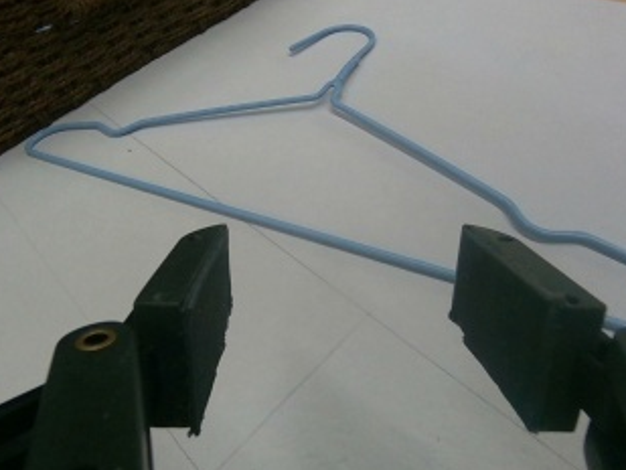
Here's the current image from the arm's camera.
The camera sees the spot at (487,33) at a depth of 31.2 centimeters.
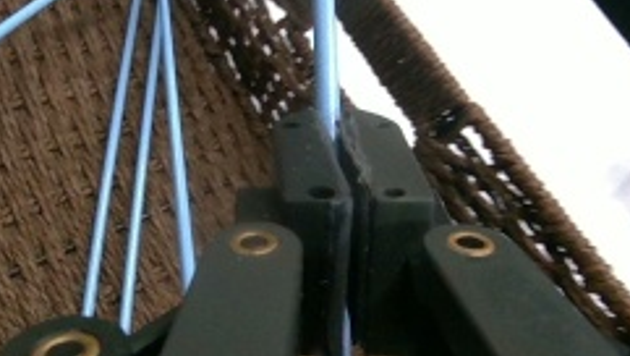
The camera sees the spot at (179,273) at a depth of 25.1 centimeters.
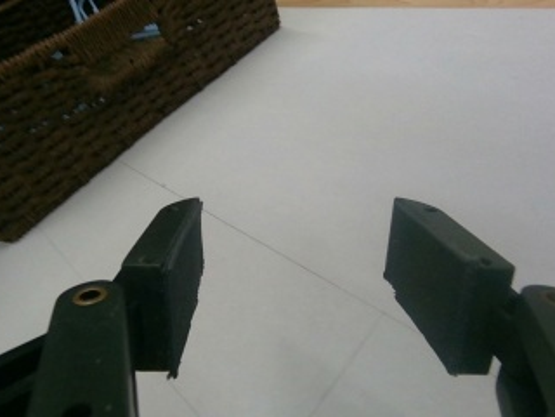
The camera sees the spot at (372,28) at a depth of 37.8 centimeters.
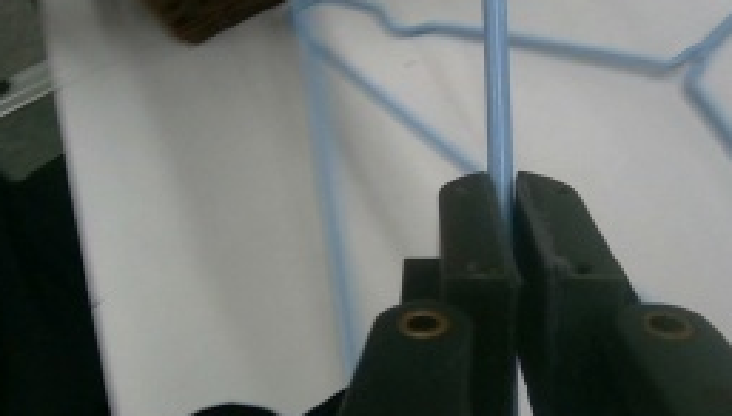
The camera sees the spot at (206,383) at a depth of 28.0 centimeters.
